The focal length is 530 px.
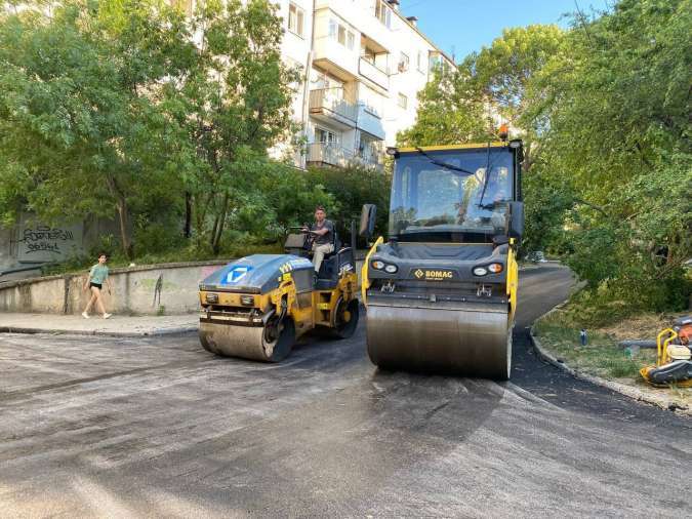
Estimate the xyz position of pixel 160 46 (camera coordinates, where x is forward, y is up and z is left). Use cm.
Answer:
(1305, 525, 458)

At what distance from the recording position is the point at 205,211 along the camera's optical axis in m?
14.2

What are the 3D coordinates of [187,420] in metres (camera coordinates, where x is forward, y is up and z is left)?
(4.88, -1.48, 1.47)

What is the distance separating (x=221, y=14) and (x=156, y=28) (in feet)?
5.38

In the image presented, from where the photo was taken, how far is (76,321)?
461 inches

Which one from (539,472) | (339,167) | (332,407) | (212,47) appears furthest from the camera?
(339,167)

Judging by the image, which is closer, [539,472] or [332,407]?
[539,472]

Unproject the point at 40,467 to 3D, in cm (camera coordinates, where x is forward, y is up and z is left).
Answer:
(373, -146, 215)

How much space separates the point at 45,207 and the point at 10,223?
154cm

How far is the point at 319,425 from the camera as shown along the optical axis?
485cm

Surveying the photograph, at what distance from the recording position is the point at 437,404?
18.2 ft

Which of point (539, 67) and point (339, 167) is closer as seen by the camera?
point (339, 167)

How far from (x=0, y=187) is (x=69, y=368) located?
7.61 meters

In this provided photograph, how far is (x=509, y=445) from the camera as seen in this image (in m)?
4.48

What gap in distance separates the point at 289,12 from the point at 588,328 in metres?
18.6

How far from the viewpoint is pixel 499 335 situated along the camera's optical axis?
5.87 meters

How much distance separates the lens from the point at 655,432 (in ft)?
16.4

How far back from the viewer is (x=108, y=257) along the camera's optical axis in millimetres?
14578

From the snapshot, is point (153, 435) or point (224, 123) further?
point (224, 123)

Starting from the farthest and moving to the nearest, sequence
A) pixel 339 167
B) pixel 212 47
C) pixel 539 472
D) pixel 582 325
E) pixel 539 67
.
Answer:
pixel 539 67 → pixel 339 167 → pixel 212 47 → pixel 582 325 → pixel 539 472

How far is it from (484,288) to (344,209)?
11622 mm

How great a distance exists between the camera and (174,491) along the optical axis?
342cm

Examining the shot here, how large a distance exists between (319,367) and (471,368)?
7.13 feet
